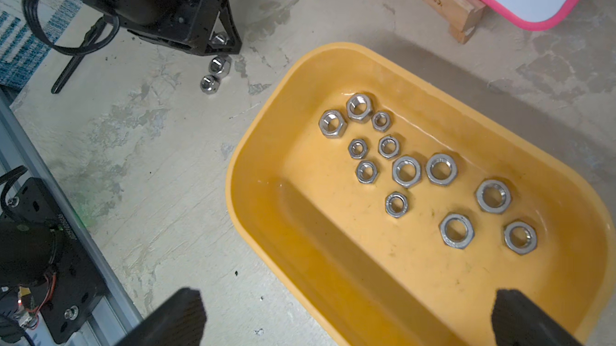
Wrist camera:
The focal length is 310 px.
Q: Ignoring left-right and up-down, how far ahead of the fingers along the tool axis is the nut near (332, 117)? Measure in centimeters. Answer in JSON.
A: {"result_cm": 21.5}
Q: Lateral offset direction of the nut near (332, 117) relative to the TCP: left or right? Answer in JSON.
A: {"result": "left"}
